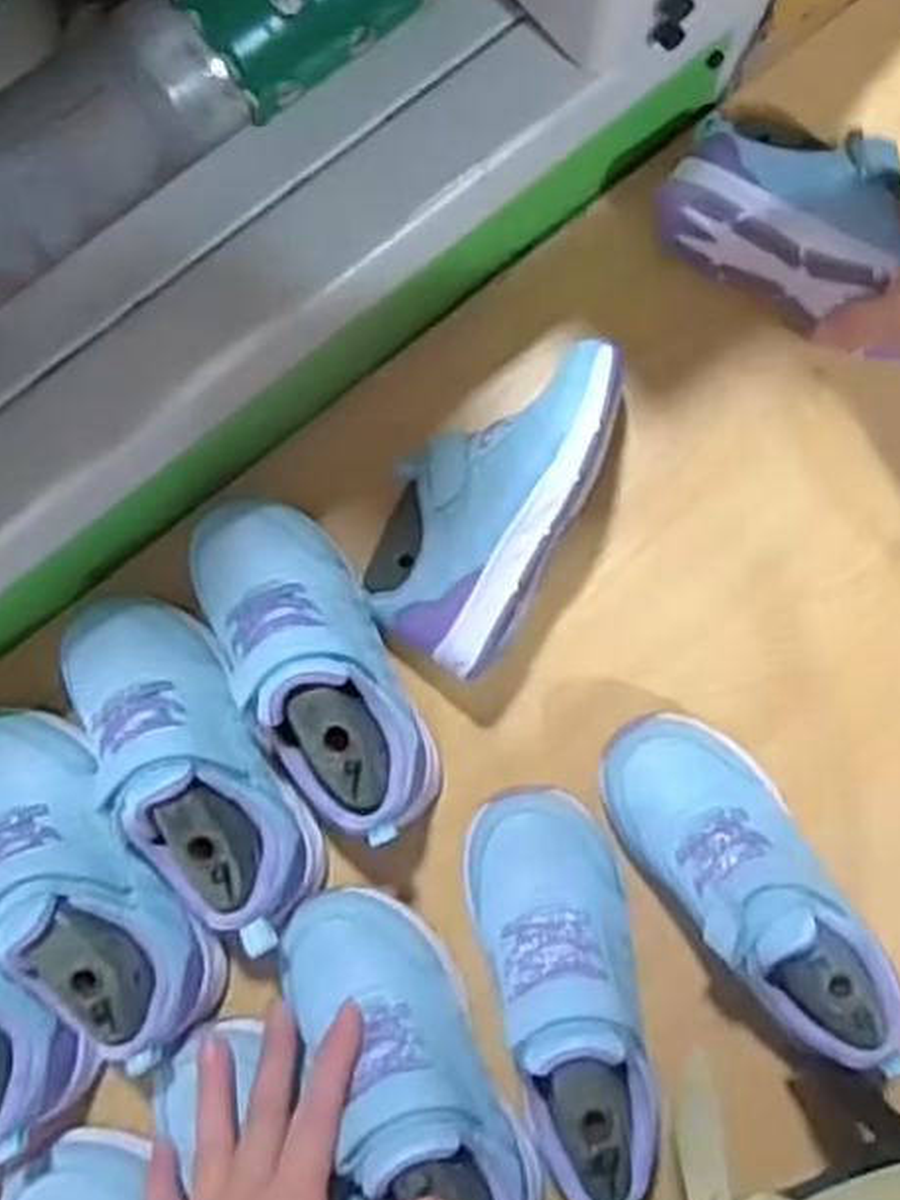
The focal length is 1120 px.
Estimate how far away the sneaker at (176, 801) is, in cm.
53.2
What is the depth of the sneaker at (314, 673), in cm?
54.7
